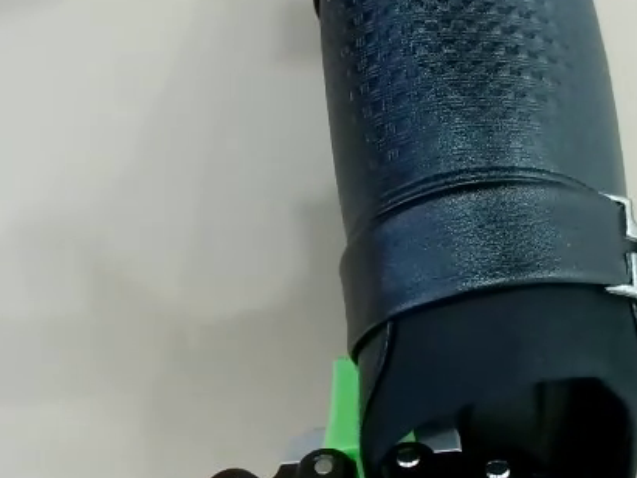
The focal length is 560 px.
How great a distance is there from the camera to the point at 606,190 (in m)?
0.11

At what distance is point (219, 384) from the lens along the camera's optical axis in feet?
0.68

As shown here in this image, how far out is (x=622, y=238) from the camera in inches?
4.10

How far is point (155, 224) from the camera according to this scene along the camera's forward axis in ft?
0.63

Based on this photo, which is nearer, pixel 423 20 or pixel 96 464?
pixel 423 20

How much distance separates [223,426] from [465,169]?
0.15 metres

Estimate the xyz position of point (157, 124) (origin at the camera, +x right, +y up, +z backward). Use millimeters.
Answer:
(-55, 38, -182)

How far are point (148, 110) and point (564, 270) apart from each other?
14.1 cm

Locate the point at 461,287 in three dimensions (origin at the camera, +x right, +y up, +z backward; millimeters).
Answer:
(26, -9, -101)

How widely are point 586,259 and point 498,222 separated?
0.77 inches

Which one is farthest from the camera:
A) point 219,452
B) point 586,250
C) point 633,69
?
point 219,452

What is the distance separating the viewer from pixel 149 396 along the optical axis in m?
0.21

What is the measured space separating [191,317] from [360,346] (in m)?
0.10

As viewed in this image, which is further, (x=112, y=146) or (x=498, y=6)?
(x=112, y=146)

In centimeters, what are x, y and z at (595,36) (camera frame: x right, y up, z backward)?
(7.1, 5.3, -12.7)

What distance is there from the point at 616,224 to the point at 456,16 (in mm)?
58

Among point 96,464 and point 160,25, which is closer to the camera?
point 160,25

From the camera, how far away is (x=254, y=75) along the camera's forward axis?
0.18 meters

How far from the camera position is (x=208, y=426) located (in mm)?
213

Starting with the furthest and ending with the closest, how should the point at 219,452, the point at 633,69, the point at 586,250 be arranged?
the point at 219,452
the point at 633,69
the point at 586,250

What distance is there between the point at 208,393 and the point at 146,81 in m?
0.12

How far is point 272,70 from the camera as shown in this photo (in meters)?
0.18

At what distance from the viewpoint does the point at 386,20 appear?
0.405ft
